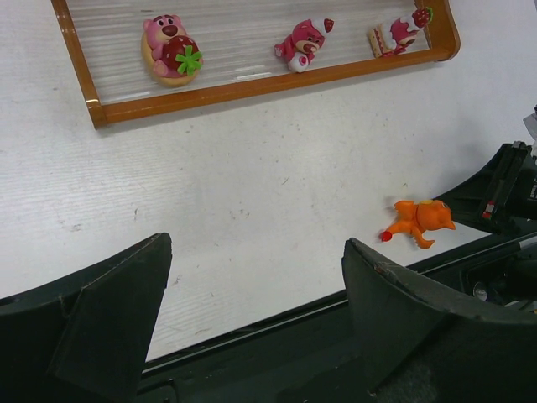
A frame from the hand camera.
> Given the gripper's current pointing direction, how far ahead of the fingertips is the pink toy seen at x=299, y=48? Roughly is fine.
About 28 centimeters, forward only.
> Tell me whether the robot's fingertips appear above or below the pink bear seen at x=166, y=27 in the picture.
The robot's fingertips appear below the pink bear seen at x=166, y=27 in the picture.
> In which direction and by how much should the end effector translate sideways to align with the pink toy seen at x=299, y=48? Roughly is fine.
4 centimeters right, approximately.
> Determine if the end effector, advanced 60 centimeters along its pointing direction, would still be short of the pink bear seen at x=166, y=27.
no
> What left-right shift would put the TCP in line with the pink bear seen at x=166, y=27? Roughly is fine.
Approximately 9 centimeters left.
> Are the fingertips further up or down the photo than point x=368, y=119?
In the photo, the fingertips appear further down.
